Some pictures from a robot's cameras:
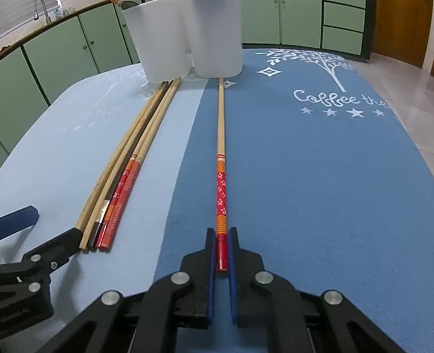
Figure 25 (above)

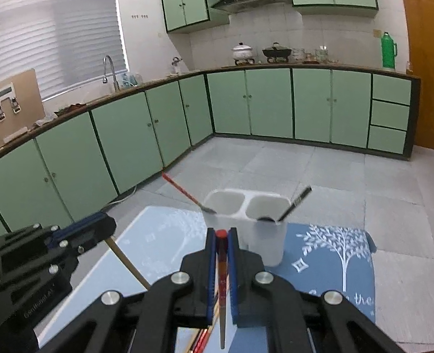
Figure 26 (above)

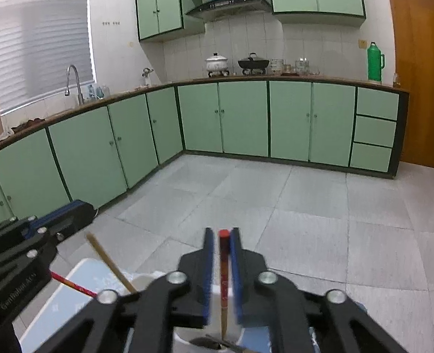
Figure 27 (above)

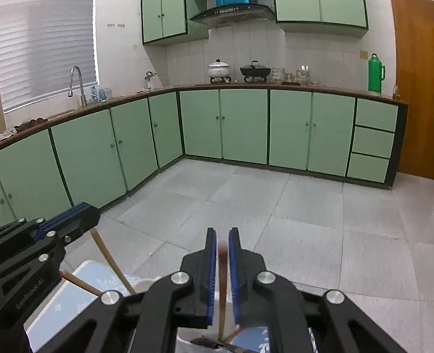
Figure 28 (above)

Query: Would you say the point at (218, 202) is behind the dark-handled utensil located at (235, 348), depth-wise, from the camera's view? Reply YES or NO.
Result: YES
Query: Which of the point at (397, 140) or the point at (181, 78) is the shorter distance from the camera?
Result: the point at (397, 140)
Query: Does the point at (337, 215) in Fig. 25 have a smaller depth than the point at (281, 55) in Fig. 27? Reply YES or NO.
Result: YES
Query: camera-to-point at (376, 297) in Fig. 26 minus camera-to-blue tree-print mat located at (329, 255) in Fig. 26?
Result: 0.285 metres
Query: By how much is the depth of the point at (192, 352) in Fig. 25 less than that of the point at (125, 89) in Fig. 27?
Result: 2.070 metres
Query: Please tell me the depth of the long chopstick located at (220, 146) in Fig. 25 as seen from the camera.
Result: 0.179 metres
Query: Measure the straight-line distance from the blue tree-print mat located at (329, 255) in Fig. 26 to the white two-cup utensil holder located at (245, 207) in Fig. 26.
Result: 0.203 metres
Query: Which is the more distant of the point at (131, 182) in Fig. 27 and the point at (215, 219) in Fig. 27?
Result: the point at (131, 182) in Fig. 27
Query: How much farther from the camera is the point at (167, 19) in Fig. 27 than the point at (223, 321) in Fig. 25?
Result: 1.781 metres
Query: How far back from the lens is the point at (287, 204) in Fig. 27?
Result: 1.424 metres
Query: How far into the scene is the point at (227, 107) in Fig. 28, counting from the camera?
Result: 1.981 metres
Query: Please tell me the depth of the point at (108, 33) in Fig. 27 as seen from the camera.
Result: 1.780 metres
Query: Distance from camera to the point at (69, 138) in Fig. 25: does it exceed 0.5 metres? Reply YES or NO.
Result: NO
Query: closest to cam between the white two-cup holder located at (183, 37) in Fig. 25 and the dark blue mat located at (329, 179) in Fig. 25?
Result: the dark blue mat
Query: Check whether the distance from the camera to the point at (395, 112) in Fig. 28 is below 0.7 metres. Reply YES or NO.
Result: NO
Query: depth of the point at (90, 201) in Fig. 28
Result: 1.439 metres
